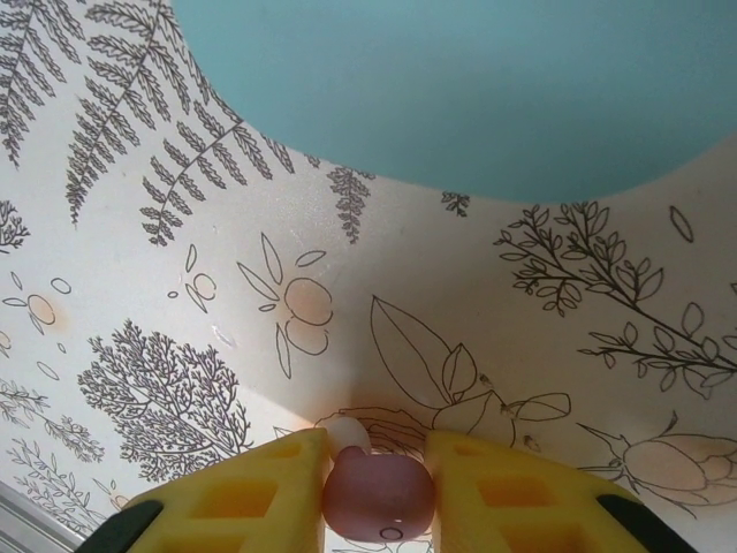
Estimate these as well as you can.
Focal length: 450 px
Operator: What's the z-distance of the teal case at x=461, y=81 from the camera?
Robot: Approximately 53 mm
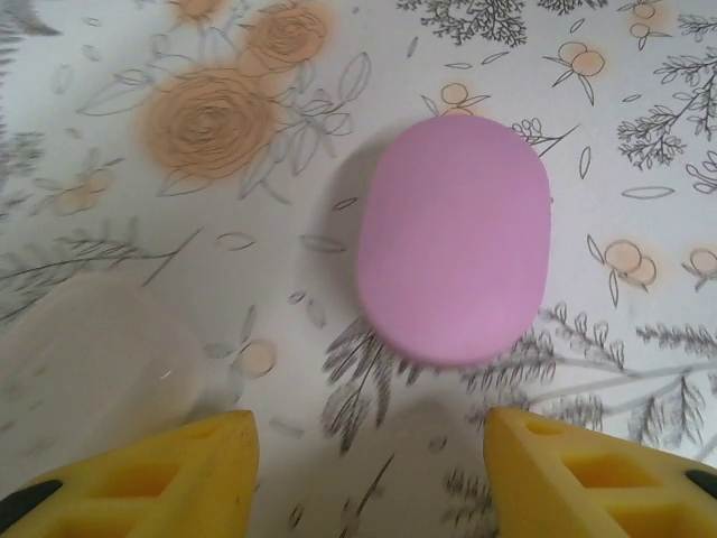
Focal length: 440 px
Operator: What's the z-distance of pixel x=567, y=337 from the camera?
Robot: Approximately 108 mm
